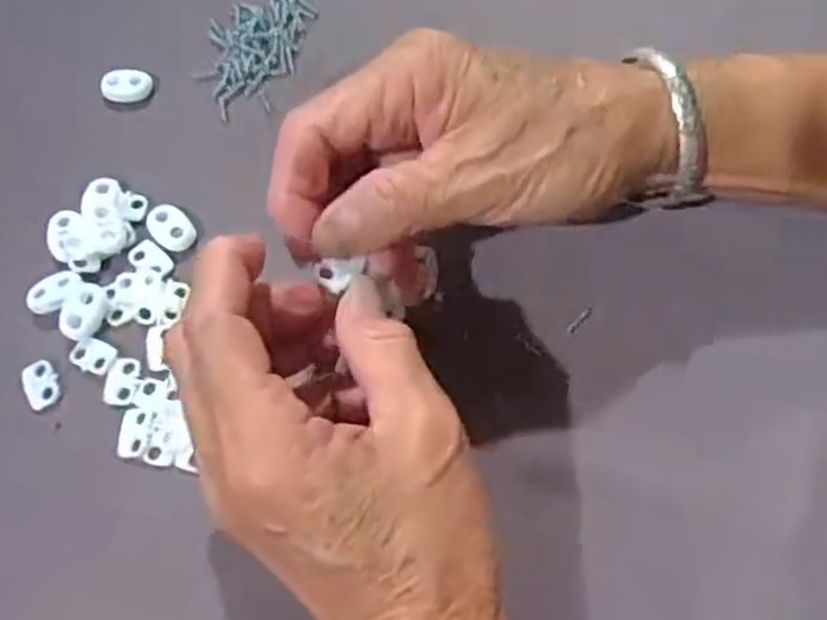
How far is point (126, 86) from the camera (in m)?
0.35
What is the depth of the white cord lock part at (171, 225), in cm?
32.8
